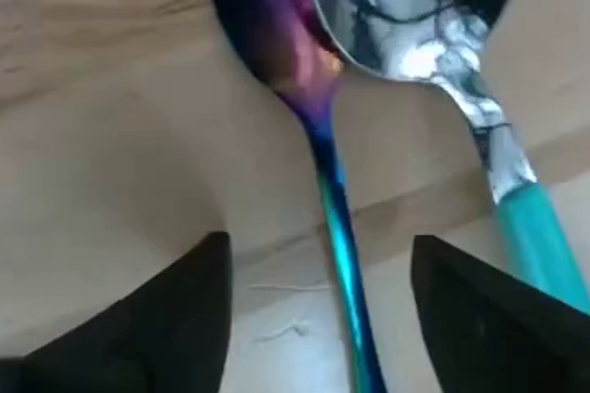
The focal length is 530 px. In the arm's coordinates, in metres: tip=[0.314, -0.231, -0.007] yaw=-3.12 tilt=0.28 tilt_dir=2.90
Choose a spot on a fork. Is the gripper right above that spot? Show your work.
Fork: pixel (267, 15)
Going straight down, the gripper lands at: (326, 255)
Gap right in the picture ≈ -0.012 m
Gap up in the picture ≈ 0.049 m
Picture right, in the arm's axes = (cos(yaw), sin(yaw)) = (cos(-3.12), sin(-3.12)) = (-1.000, -0.022)
Picture up, in the arm's axes = (-sin(yaw), cos(yaw)) = (0.022, -1.000)
Move = gap right × picture right + gap up × picture up = -0.012 × (-1.000, -0.022) + 0.049 × (0.022, -1.000) = (0.013, -0.049) m
Goal = tip + move = (0.314, -0.231) + (0.013, -0.049) = (0.327, -0.280) m
Length of the move = √(0.013² + (-0.049)²) = 0.051 m
Lined up (within 0.02 m)? 0.051 ≥ 0.02, so no
